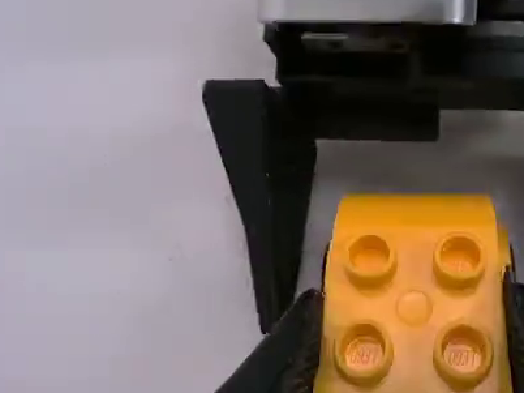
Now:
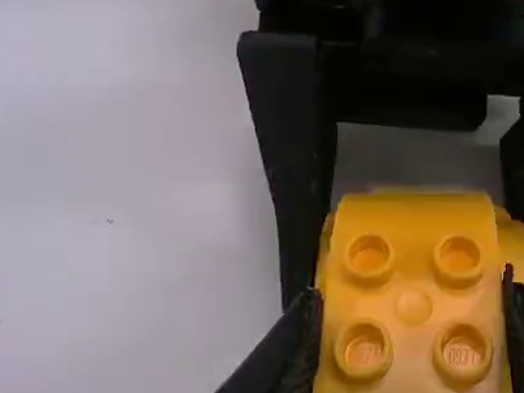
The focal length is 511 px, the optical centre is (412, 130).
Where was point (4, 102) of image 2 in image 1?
[81, 156]
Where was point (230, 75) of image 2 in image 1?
hidden
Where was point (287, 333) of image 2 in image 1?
on the gripper
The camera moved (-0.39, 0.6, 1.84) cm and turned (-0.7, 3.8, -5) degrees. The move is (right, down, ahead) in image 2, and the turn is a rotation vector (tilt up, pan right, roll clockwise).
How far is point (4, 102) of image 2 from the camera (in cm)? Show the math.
Match in image 1: (81, 156)
Lens distortion: too large to triangulate
Depth by eye ≈ 19.2 cm
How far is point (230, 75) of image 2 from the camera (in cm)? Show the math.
Match in image 1: hidden, so can't triangulate
Depth by eye ≈ 20.9 cm
